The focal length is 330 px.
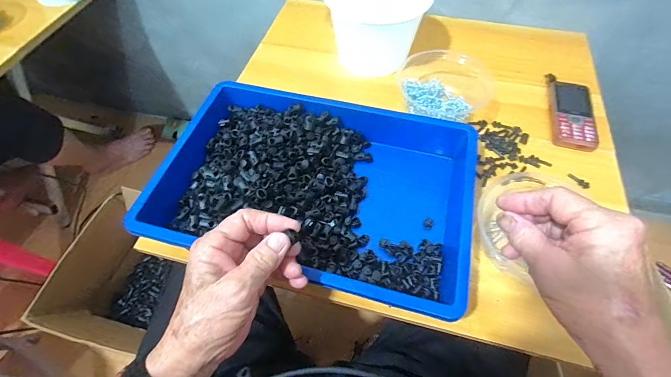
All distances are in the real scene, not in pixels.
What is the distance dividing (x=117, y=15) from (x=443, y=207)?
3.251 feet

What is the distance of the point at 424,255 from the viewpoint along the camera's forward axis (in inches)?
14.94

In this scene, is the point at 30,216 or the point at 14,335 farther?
the point at 30,216

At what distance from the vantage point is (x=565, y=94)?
50.8 cm

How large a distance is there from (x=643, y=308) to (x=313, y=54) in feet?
1.992

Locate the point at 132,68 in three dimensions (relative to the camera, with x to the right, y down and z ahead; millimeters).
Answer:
(-654, -386, 1046)

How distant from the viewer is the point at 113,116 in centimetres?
110.4

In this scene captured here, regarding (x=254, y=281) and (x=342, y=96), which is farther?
(x=342, y=96)

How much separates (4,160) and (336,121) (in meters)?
0.832

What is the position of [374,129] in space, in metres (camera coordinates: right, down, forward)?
(0.057, -0.085, 0.470)

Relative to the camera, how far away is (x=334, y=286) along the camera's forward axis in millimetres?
319

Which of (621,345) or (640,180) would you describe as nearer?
(621,345)

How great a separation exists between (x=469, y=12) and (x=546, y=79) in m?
0.200

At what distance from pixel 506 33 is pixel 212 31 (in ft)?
2.307

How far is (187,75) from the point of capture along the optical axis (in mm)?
1003

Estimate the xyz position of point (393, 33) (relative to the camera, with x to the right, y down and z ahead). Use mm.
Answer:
(95, -252, 528)

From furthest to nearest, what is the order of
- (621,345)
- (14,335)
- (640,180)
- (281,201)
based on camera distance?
1. (640,180)
2. (14,335)
3. (281,201)
4. (621,345)

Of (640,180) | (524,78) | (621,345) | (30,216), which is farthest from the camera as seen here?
(30,216)

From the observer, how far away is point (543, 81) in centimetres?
54.7

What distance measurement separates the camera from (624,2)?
0.565m

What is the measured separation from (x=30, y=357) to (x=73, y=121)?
0.662 m

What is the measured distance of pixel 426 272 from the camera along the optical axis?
370 mm

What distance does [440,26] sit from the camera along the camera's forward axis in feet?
2.047
